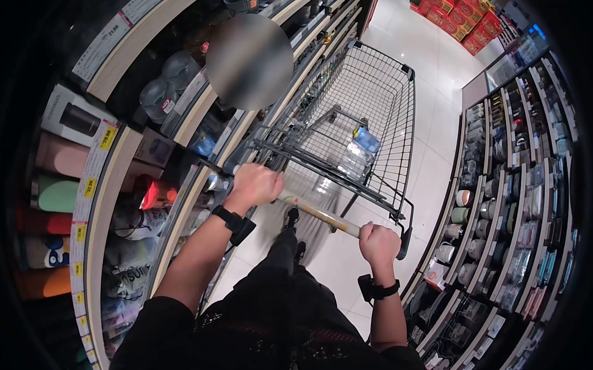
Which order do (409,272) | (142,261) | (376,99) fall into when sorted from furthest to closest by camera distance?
(409,272) → (376,99) → (142,261)

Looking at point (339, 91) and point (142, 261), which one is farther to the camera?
point (339, 91)

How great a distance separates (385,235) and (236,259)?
1445 mm

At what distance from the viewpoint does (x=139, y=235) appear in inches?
14.98

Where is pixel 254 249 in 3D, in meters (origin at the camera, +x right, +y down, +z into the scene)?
(-0.353, 0.546, 1.542)

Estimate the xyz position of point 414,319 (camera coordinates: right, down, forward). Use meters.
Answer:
(0.953, 1.063, 1.052)

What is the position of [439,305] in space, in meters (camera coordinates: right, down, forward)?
(0.989, 0.818, 0.851)

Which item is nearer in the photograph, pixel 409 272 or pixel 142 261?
pixel 142 261

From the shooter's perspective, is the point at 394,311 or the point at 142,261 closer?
the point at 394,311

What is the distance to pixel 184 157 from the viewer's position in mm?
522

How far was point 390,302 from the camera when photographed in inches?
13.25

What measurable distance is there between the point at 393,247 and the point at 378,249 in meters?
0.041

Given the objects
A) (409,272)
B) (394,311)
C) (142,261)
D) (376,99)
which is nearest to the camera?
(394,311)

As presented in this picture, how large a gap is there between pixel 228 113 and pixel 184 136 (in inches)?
11.02

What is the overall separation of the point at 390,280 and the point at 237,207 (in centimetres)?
38.0

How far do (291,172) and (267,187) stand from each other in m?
1.105

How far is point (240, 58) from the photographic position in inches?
20.49

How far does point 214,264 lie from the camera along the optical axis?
0.335m

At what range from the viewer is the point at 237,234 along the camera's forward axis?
41.1cm

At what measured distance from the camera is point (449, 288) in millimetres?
881

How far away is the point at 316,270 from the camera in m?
1.347

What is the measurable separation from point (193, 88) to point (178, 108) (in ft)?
0.170

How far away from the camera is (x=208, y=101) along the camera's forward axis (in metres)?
0.358
